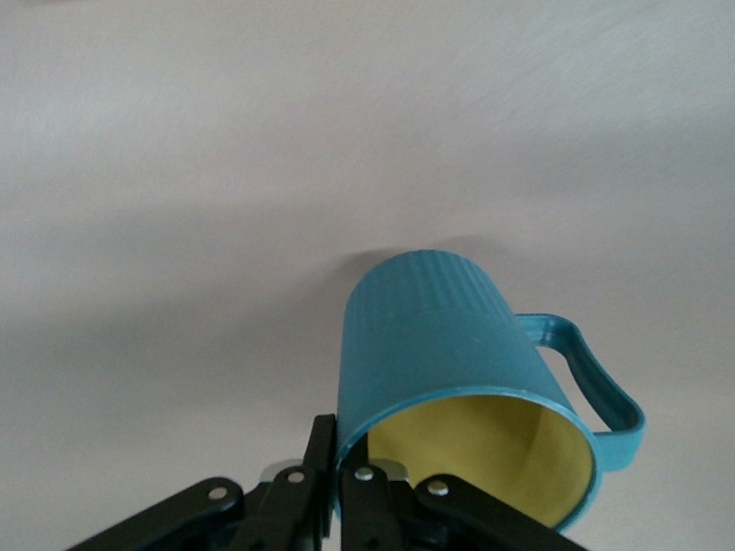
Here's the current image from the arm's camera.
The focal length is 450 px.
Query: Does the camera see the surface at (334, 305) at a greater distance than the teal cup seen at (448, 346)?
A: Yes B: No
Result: A: Yes
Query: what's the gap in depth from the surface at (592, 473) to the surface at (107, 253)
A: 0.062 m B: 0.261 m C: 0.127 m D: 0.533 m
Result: C: 0.127 m
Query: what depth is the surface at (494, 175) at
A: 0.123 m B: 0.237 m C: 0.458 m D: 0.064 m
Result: B: 0.237 m
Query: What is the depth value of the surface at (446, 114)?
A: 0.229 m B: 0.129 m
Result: A: 0.229 m
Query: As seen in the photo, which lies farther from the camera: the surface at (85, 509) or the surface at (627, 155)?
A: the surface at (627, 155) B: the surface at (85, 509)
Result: B: the surface at (85, 509)
